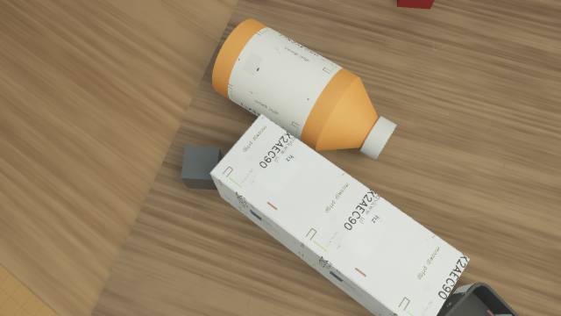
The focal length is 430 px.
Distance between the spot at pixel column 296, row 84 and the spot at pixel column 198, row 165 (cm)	9 centimetres
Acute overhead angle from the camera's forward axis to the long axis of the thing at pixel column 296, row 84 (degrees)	56 degrees
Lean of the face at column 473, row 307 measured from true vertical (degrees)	90 degrees
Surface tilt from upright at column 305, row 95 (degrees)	64 degrees
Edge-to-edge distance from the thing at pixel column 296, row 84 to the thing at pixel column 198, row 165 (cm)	4 centimetres
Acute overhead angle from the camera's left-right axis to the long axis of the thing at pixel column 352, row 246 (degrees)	37 degrees
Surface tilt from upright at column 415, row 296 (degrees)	90 degrees
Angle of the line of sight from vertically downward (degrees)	21 degrees
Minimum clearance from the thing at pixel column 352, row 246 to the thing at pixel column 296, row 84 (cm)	1 centimetre
